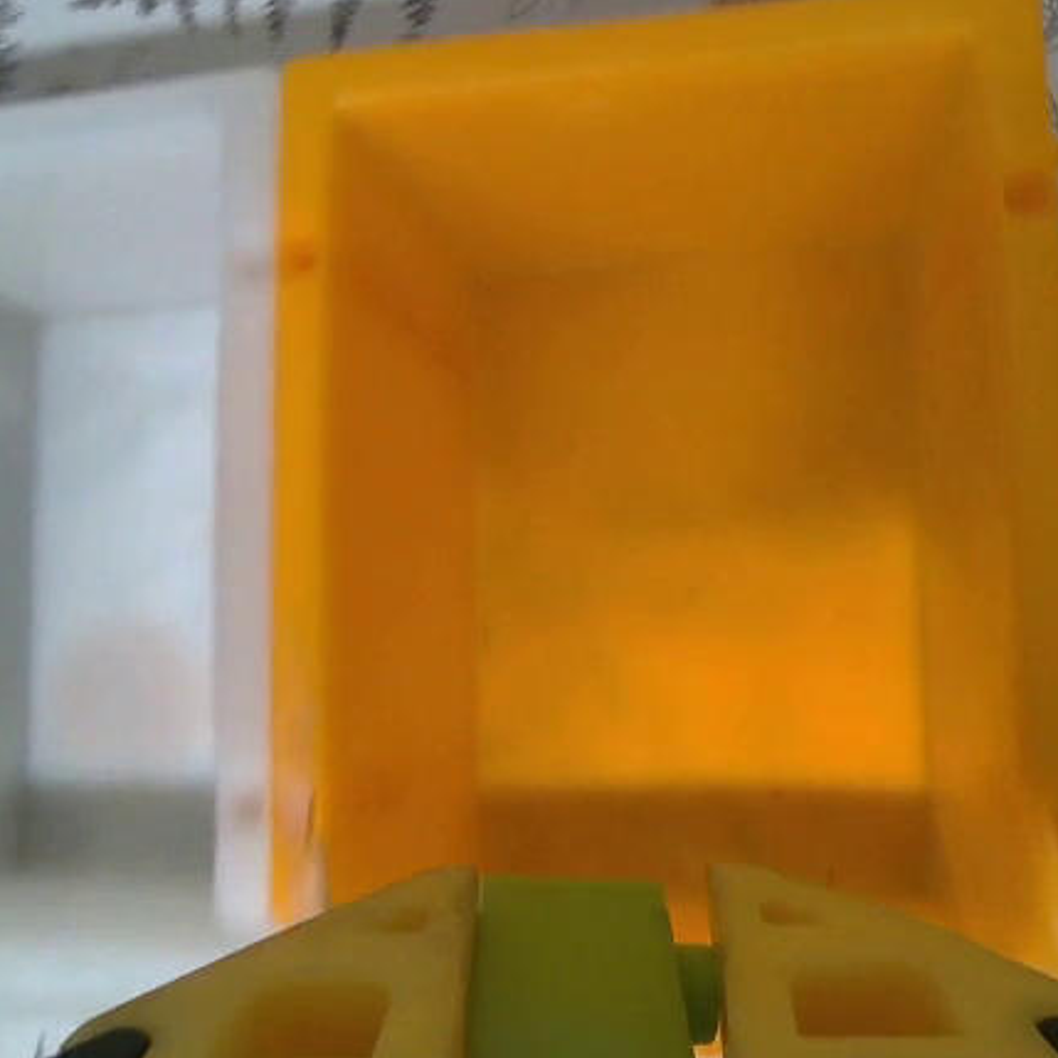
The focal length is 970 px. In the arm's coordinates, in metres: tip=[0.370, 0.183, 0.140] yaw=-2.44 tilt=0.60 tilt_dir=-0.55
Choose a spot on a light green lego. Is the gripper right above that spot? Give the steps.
Light green lego: at (565, 1022)
Spot straight below the gripper: (589, 913)
Offset right in the picture ≈ 0.004 m
Offset up in the picture ≈ 0.000 m
Picture right, in the arm's axes = (cos(yaw), sin(yaw)) = (cos(-2.44), sin(-2.44)) = (-0.764, -0.645)
Picture up, in the arm's axes = (-sin(yaw), cos(yaw)) = (0.645, -0.764)
Move = offset right · picture right + offset up · picture up = 0.004 · (-0.764, -0.645) + 0.000 · (0.645, -0.764) = (-0.003, -0.003) m
Goal = tip + move = (0.370, 0.183) + (-0.003, -0.003) = (0.367, 0.180) m
Length of the move = √((-0.003)² + (-0.003)²) = 0.004 m
Lined up (within 0.02 m)? 0.004 < 0.02, so yes
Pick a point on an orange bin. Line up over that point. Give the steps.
Orange bin: at (361, 524)
Spot straight below the gripper: (589, 913)
Offset right in the picture ≈ -0.050 m
Offset up in the picture ≈ 0.049 m
Picture right, in the arm's axes = (cos(yaw), sin(yaw)) = (cos(-2.44), sin(-2.44)) = (-0.764, -0.645)
Picture up, in the arm's axes = (-sin(yaw), cos(yaw)) = (0.645, -0.764)
Move = offset right · picture right + offset up · picture up = -0.050 · (-0.764, -0.645) + 0.049 · (0.645, -0.764) = (0.070, -0.005) m
Goal = tip + move = (0.370, 0.183) + (0.070, -0.005) = (0.440, 0.178) m
Length of the move = √(0.070² + (-0.005)²) = 0.070 m
Lined up already (within 0.02 m)? 0.070 ≥ 0.02, so no
